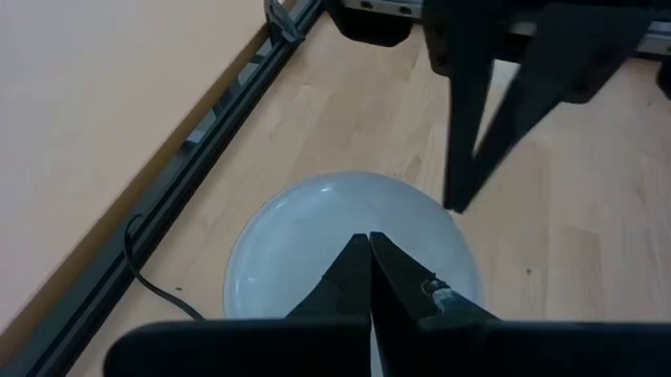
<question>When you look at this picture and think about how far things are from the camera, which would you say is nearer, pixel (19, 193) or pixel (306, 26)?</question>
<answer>pixel (19, 193)</answer>
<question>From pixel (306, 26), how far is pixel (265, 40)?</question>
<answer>6.7 centimeters</answer>
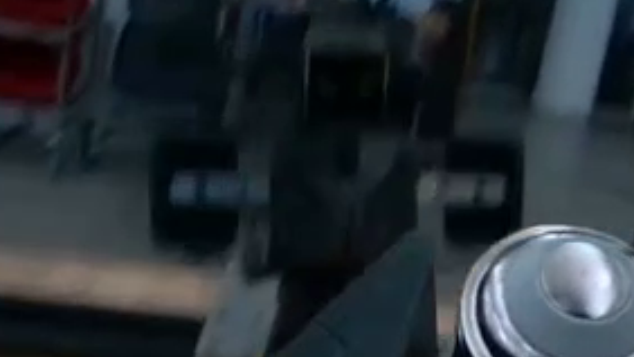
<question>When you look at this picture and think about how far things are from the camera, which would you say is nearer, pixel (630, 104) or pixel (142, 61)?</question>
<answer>pixel (142, 61)</answer>
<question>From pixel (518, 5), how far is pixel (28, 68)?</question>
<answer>296.8 centimeters</answer>
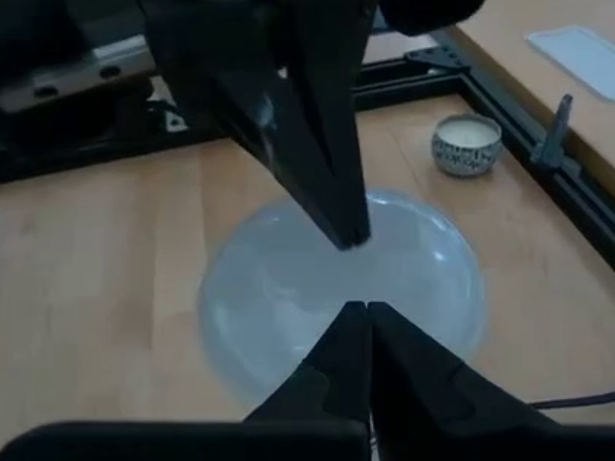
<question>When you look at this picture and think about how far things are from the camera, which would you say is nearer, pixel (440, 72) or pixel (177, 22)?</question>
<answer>pixel (177, 22)</answer>
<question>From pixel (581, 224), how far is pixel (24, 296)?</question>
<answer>44.7 centimeters</answer>
